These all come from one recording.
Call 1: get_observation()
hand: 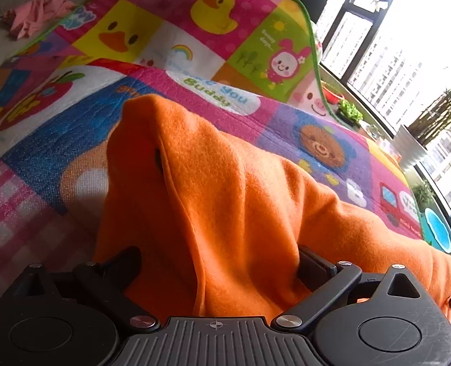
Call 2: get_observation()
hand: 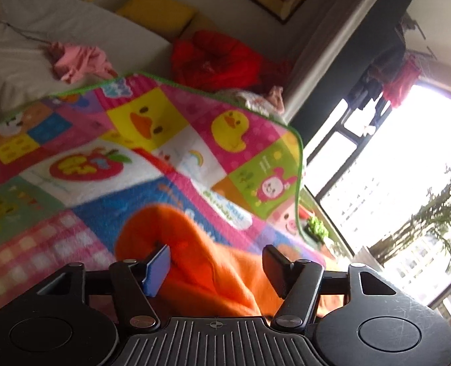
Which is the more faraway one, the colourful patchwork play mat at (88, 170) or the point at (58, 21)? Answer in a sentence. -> Given the colourful patchwork play mat at (88, 170) and the point at (58, 21), the farther one from the lens is the point at (58, 21).
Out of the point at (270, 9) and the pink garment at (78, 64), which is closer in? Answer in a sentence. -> Looking at the point at (270, 9) and the pink garment at (78, 64), what sits nearer the lens is the pink garment at (78, 64).
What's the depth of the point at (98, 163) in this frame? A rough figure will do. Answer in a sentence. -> The picture puts the point at (98, 163) at a depth of 36cm.
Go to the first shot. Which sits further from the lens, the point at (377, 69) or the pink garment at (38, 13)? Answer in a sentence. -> Of the pink garment at (38, 13) and the point at (377, 69), the one sitting further away is the point at (377, 69).
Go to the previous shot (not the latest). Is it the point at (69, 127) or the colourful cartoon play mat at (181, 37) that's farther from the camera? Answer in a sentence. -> Given the point at (69, 127) and the colourful cartoon play mat at (181, 37), the farther one from the lens is the colourful cartoon play mat at (181, 37).
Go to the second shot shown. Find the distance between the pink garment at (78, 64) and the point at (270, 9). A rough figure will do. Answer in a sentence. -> The actual distance between the pink garment at (78, 64) and the point at (270, 9) is close to 109cm.
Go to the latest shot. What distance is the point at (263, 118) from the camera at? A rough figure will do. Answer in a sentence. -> Relative to the camera, the point at (263, 118) sits at a depth of 71cm.
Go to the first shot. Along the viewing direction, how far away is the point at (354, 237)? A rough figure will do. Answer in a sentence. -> The point at (354, 237) lies at roughly 13cm from the camera.
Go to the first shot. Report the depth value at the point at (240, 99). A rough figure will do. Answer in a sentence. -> Looking through the camera, the point at (240, 99) is about 34cm away.
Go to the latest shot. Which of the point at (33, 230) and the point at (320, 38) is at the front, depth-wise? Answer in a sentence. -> In the depth comparison of the point at (33, 230) and the point at (320, 38), the closer one is the point at (33, 230).
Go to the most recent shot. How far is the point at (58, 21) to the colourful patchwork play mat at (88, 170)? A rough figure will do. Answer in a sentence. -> The direct distance between the point at (58, 21) and the colourful patchwork play mat at (88, 170) works out to 113cm.
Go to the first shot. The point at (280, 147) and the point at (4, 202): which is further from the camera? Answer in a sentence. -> Comparing the point at (280, 147) with the point at (4, 202), the object at greater depth is the point at (280, 147).
